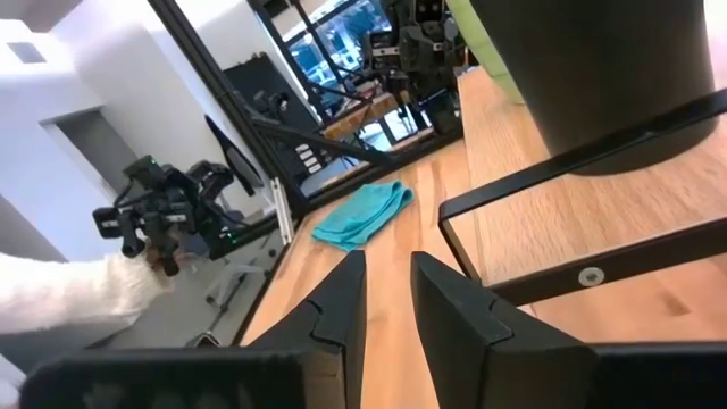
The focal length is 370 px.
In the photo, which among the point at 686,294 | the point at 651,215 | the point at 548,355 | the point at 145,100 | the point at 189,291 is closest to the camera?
the point at 548,355

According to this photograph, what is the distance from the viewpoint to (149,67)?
3835 mm

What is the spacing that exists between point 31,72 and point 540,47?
4946 millimetres

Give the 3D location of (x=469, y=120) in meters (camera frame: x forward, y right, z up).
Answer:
(0.294, 0.085, 0.067)

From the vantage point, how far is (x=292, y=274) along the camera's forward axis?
1.971 ft

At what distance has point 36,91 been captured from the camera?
11.725ft

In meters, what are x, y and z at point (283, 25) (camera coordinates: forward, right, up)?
(4.471, -0.955, 2.178)

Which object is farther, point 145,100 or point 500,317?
point 145,100

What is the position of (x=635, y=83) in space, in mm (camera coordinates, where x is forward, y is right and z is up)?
(126, 94, 42)

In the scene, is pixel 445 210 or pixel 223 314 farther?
pixel 223 314

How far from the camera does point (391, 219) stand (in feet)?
1.90

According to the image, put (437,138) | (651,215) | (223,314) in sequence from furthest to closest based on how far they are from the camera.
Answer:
(223,314) > (437,138) > (651,215)

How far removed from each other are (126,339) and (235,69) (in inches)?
124.80

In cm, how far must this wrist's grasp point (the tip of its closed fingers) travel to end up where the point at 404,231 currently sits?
42.0

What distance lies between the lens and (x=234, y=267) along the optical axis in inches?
129.93

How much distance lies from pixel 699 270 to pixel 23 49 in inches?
202.57

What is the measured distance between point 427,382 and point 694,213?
0.768 ft

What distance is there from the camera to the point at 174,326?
10.060ft

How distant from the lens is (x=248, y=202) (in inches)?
184.48

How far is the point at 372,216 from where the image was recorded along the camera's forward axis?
0.59 m

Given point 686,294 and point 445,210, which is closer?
point 445,210

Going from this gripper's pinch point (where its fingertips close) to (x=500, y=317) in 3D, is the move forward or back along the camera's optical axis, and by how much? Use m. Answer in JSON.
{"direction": "back", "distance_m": 0.041}

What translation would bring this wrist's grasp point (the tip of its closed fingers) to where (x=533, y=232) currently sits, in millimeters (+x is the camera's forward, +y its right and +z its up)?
(31, 55, 8)

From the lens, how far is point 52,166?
11.302 feet

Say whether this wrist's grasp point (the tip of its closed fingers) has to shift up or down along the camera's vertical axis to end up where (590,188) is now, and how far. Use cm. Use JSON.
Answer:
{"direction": "up", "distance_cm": 2.5}

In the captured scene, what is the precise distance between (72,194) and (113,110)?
108.0 cm

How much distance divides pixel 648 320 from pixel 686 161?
0.16 metres
